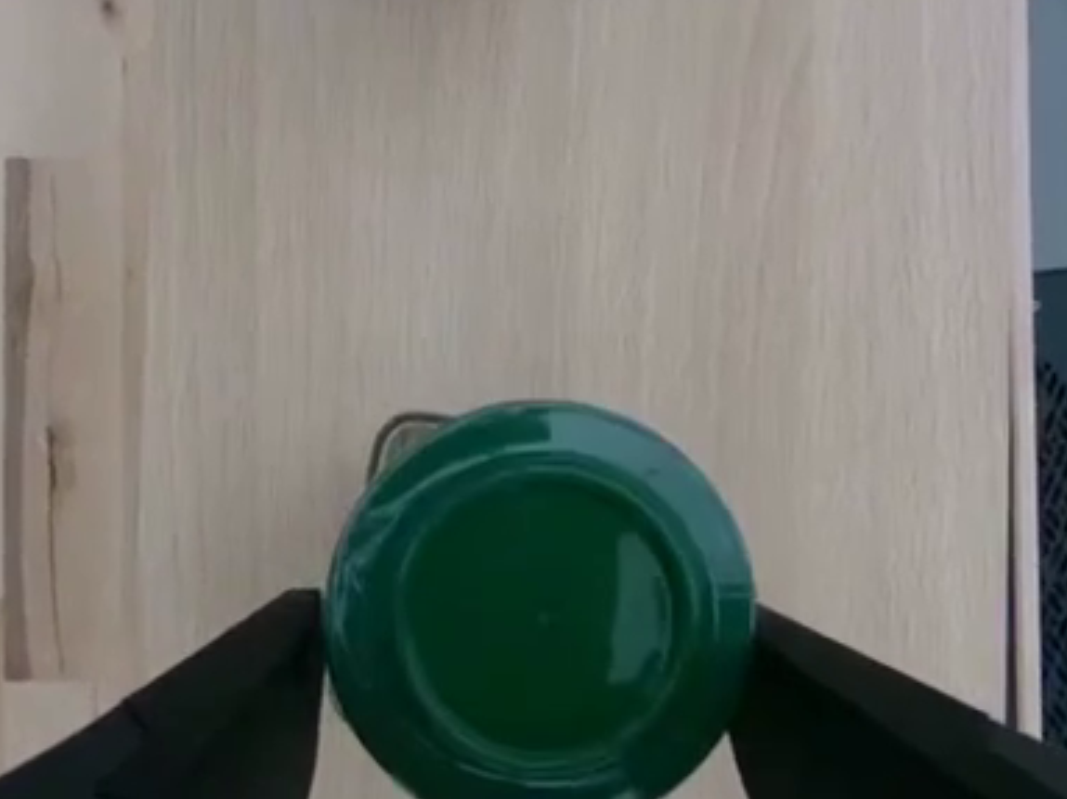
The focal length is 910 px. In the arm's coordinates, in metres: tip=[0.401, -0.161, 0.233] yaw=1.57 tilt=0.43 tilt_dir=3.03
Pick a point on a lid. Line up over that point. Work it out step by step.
Lid: at (541, 613)
Going straight down, the gripper lands at: (527, 639)
Offset right in the image ≈ -0.001 m
Offset up in the image ≈ 0.004 m
Image right, in the arm's axes = (cos(yaw), sin(yaw)) = (cos(1.57), sin(1.57)) = (0.001, 1.000)
Image up, in the arm's axes = (-sin(yaw), cos(yaw)) = (-1.000, 0.001)
Move = offset right × image right + offset up × image up = -0.001 × (0.001, 1.000) + 0.004 × (-1.000, 0.001) = (-0.004, -0.001) m
Target = tip + move = (0.401, -0.161) + (-0.004, -0.001) = (0.397, -0.162) m
Distance to move = √((-0.004)² + (-0.001)²) = 0.004 m
Lined up before moving (within 0.02 m)? 0.004 < 0.02, so yes
